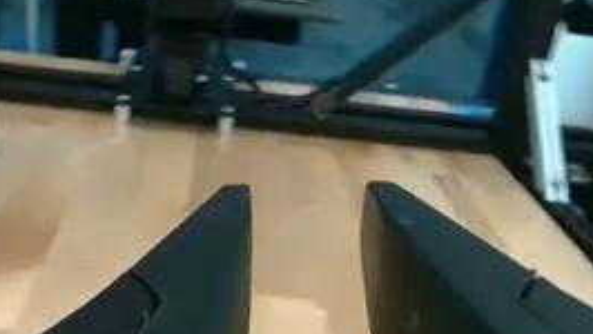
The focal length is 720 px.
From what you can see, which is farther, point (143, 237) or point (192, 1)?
point (192, 1)

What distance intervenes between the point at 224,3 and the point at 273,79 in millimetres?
180

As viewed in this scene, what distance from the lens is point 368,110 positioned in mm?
844

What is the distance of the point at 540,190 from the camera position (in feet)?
2.474

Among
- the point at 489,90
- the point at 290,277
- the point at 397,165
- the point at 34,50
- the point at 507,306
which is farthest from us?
the point at 34,50

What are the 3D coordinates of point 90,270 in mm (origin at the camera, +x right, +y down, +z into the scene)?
(-141, 70, 492)

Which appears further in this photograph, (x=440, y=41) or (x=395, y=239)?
(x=440, y=41)

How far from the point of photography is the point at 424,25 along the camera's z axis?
0.769 meters

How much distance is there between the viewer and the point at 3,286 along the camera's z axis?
0.456 metres

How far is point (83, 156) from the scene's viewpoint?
2.135ft

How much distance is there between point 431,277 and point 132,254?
1.518ft

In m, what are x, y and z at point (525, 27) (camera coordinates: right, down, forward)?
(0.240, -0.148, 0.769)

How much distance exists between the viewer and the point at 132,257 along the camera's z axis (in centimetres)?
51.5

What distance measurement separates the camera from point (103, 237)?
0.530m

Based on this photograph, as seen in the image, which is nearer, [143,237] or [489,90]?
[143,237]

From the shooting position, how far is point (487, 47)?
804 mm

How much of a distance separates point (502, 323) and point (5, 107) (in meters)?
0.741

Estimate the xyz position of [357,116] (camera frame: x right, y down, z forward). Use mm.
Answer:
(68, -58, 823)

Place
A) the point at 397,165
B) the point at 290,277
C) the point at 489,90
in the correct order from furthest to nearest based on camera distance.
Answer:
the point at 489,90, the point at 397,165, the point at 290,277

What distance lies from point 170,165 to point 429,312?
0.602 meters

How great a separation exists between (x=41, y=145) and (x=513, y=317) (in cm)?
64.9

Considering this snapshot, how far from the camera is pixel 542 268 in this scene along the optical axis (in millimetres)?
605

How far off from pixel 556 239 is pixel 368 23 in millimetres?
575
